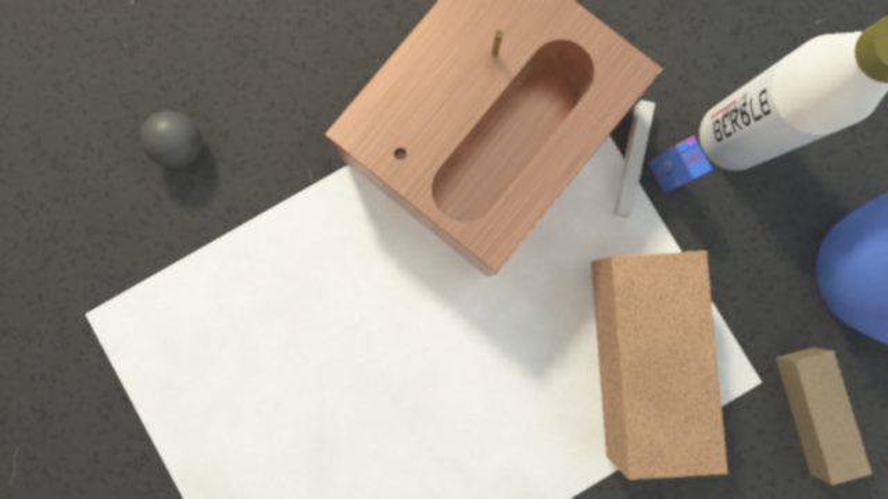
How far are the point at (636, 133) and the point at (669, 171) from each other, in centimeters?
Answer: approximately 3.7 centimeters
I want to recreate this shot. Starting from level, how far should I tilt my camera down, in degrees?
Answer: approximately 85°
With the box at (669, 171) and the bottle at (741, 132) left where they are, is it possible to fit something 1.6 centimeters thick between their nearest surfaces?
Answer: yes
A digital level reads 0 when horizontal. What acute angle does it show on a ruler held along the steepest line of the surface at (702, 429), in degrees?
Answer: approximately 0°
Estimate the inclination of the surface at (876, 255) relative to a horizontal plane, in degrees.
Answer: approximately 86°
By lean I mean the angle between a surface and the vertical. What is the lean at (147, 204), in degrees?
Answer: approximately 90°
